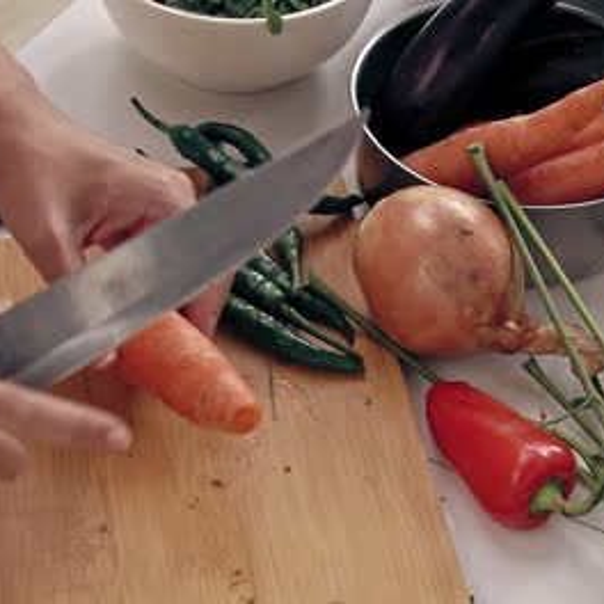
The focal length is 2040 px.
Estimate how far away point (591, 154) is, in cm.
99.0
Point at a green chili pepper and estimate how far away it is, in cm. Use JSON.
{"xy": [282, 339], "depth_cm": 94.4}
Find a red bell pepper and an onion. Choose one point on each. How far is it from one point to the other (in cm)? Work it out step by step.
Red bell pepper: at (502, 456), depth ≈ 90.6 cm
Onion: at (451, 280), depth ≈ 92.9 cm
Gap across the image ≈ 8.2 cm
Depth gap = 92.9 - 90.6 = 2.3 cm
Total distance = sqrt(gap across the image^2 + depth gap^2) = sqrt(8.2^2 + 2.3^2) = 8.5 cm
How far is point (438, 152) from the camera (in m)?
0.99
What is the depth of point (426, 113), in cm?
101.0
